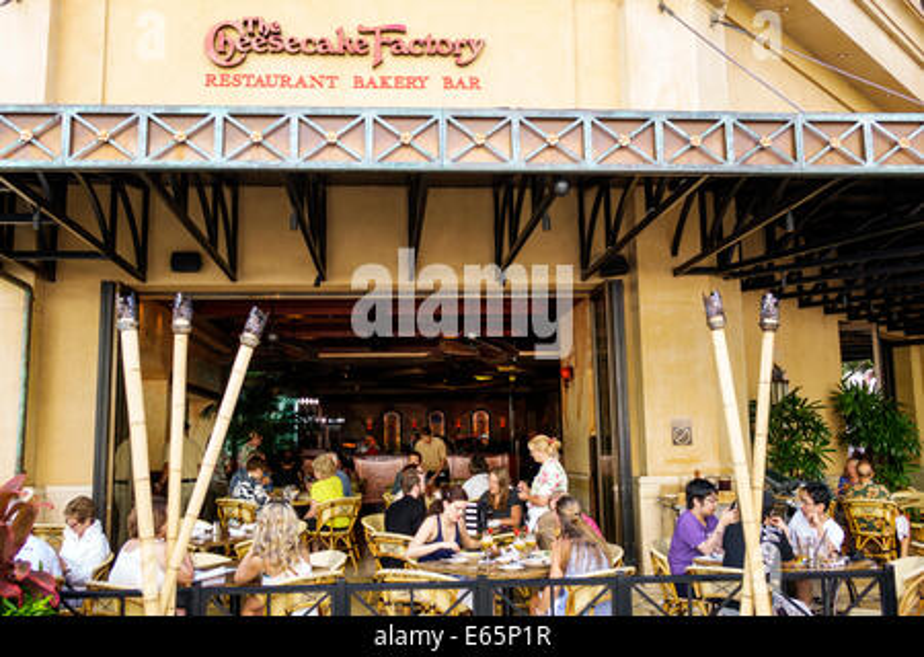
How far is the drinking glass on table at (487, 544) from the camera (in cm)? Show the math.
Edge pixels: (485, 531), (491, 559)
Actual size ≈ 22.1 cm
Apparent size = √((491 − 485)² + (559 − 531)²) = 29 px
Focal length ≈ 780 px
Distance = focal length × actual size ÷ apparent size = 780 × 22.1 ÷ 29 = 594.4 cm
